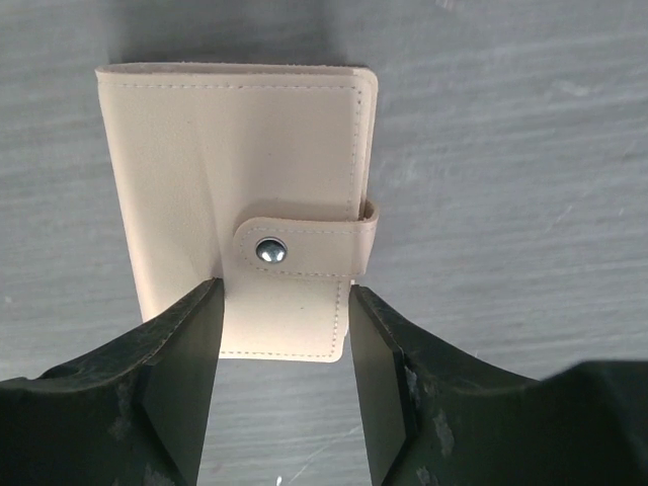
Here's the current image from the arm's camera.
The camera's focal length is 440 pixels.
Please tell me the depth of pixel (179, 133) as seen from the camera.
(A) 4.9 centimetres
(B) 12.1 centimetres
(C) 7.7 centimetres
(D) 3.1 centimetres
B
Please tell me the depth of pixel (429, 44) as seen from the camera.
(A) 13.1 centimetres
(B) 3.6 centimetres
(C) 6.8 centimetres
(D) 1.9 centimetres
A
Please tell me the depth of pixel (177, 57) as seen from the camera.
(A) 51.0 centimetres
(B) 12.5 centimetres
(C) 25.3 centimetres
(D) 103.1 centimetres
B
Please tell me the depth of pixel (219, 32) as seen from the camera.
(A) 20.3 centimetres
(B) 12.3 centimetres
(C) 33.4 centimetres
B
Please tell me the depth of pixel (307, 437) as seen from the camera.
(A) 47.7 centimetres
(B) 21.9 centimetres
B
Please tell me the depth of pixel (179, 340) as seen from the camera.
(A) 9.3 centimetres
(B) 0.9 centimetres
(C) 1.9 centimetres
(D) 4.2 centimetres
A
